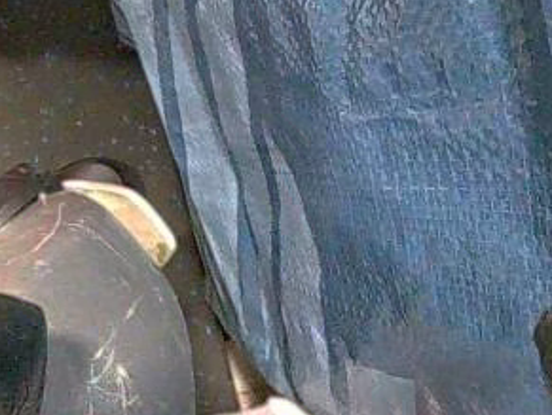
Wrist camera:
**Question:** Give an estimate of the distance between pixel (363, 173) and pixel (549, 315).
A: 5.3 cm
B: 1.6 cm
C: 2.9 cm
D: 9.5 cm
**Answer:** D

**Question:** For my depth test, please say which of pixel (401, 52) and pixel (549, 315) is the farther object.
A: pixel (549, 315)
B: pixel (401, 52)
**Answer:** B

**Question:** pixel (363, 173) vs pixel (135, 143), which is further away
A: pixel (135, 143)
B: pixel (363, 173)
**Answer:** A

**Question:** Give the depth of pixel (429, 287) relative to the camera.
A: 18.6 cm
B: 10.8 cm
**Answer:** A

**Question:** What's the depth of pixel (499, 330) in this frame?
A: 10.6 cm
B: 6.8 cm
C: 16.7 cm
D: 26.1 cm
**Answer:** C

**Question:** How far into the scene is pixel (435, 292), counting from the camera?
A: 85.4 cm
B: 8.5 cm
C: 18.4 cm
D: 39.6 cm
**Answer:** C

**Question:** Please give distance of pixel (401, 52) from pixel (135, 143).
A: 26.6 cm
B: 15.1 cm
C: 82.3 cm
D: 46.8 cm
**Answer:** D

